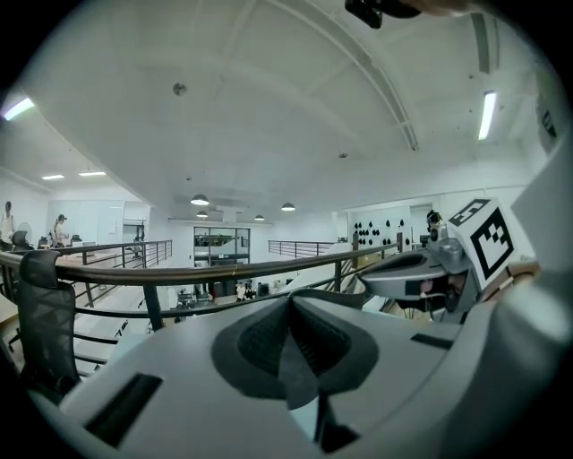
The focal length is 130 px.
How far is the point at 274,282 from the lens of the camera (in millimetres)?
5989

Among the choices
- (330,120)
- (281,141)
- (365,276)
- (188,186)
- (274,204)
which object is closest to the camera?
(365,276)

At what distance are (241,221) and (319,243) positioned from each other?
3857 millimetres

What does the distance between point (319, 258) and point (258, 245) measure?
5839 millimetres

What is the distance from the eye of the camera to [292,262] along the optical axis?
887 millimetres

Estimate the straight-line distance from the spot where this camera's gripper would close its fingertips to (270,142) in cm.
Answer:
332.9

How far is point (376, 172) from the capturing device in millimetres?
3296

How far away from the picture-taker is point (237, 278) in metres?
0.68

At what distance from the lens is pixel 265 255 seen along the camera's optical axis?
21.584 feet

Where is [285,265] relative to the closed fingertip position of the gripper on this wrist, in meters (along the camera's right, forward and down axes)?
(-0.015, 0.733, 0.174)

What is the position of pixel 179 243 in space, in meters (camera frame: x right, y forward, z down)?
(-4.717, 5.022, 0.576)

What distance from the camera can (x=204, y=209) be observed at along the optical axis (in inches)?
206.40

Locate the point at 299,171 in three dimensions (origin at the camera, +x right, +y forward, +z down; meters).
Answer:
(0.402, 3.866, -1.782)

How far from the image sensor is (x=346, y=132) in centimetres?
244.7

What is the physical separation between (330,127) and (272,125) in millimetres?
1220

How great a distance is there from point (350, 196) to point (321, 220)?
1566 millimetres

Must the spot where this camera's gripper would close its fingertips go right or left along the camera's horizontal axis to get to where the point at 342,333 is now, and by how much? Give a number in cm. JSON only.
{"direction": "right", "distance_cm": 2.0}

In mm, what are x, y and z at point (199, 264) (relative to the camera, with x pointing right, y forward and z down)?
(-3952, 5398, 1531)

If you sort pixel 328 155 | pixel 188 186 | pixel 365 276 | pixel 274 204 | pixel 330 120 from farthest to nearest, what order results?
pixel 274 204, pixel 188 186, pixel 328 155, pixel 330 120, pixel 365 276

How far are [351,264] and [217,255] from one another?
563.4cm

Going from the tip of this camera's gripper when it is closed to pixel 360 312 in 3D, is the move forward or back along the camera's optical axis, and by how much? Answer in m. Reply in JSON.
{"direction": "back", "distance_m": 0.042}

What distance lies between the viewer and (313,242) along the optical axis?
531.8 centimetres

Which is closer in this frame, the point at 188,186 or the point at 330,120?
the point at 330,120

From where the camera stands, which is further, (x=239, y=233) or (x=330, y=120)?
(x=239, y=233)

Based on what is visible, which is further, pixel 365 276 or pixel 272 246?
pixel 272 246

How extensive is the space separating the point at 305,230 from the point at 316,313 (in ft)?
18.52

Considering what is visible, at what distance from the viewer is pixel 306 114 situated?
2.06 meters
